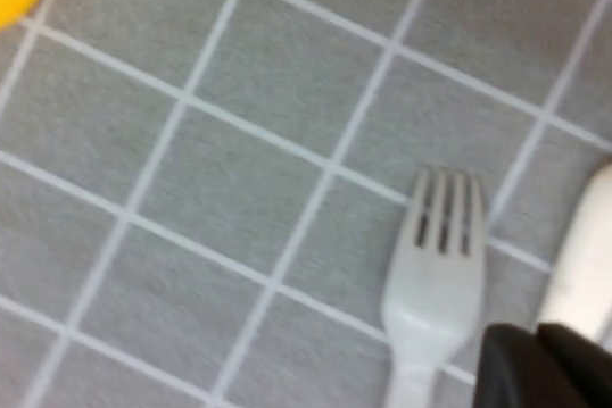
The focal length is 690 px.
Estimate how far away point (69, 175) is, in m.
0.204
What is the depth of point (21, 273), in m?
0.205
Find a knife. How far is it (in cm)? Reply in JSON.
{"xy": [587, 267], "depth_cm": 19.8}
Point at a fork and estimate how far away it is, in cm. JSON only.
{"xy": [438, 267], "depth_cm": 20.4}
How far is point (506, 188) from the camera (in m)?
0.203
